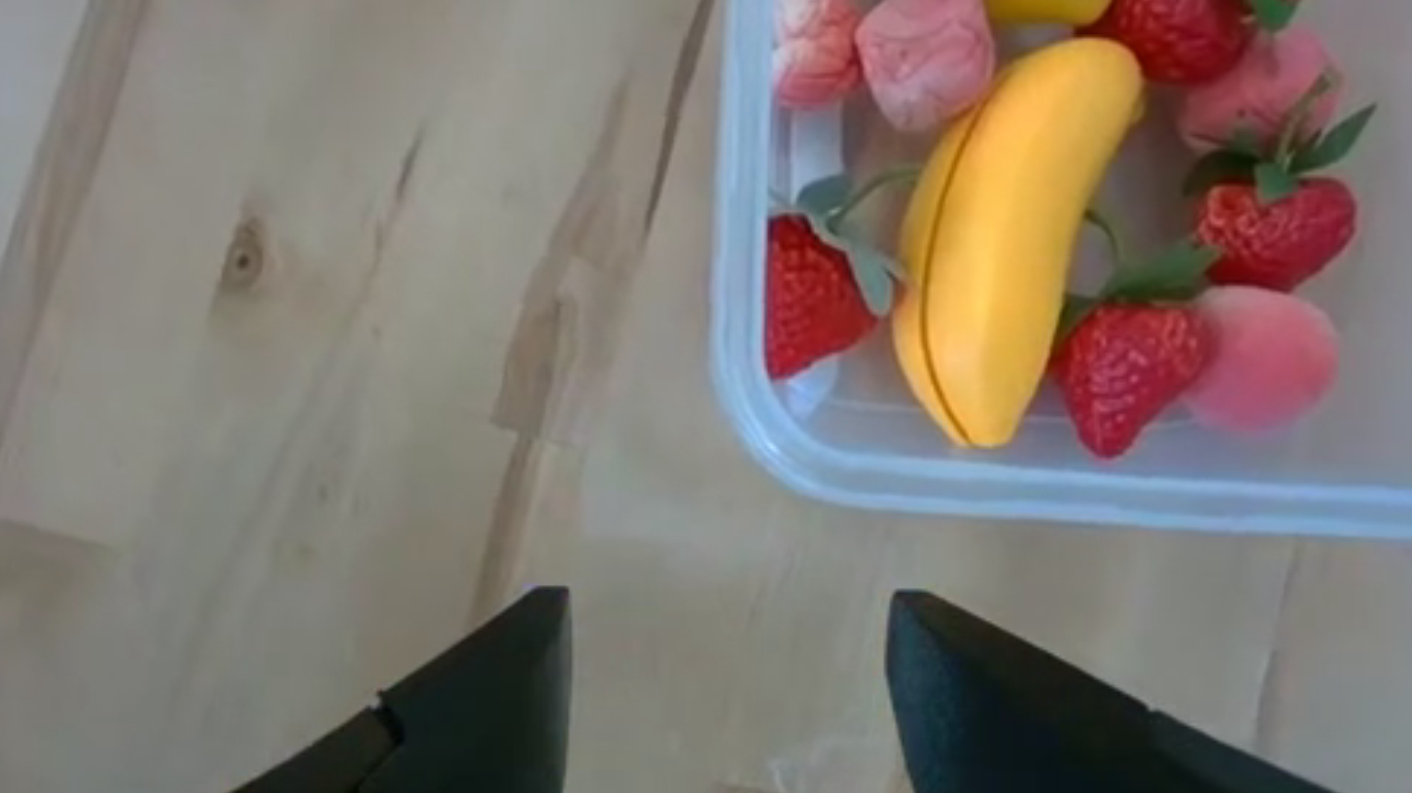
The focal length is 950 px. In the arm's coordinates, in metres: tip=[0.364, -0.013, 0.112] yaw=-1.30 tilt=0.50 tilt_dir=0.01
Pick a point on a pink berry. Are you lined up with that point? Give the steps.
Pink berry: pixel (1264, 383)
Where the gripper would land: (630, 610)
Error right in the image ≈ 0.136 m
Error up in the image ≈ 0.048 m
Image right, in the arm's axes = (cos(yaw), sin(yaw)) = (cos(-1.30), sin(-1.30)) = (0.267, -0.964)
Image up, in the arm's axes = (-sin(yaw), cos(yaw)) = (0.964, 0.267)
Move = error right × image right + error up × image up = 0.136 × (0.267, -0.964) + 0.048 × (0.964, 0.267) = (0.083, -0.118) m
Goal = tip + move = (0.364, -0.013) + (0.083, -0.118) = (0.447, -0.131) m
Length of the move = √(0.083² + (-0.118)²) = 0.144 m
Lined up (within 0.02 m)? 0.144 ≥ 0.02, so no
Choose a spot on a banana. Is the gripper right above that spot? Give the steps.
Banana: pixel (1010, 176)
Where the gripper would land: (630, 610)
Error right in the image ≈ 0.074 m
Error up in the image ≈ 0.088 m
Image right, in the arm's axes = (cos(yaw), sin(yaw)) = (cos(-1.30), sin(-1.30)) = (0.267, -0.964)
Image up, in the arm's axes = (-sin(yaw), cos(yaw)) = (0.964, 0.267)
Move = error right × image right + error up × image up = 0.074 × (0.267, -0.964) + 0.088 × (0.964, 0.267) = (0.105, -0.048) m
Goal = tip + move = (0.364, -0.013) + (0.105, -0.048) = (0.469, -0.061) m
Length of the move = √(0.105² + (-0.048)²) = 0.115 m
Lined up (within 0.02 m)? 0.115 ≥ 0.02, so no
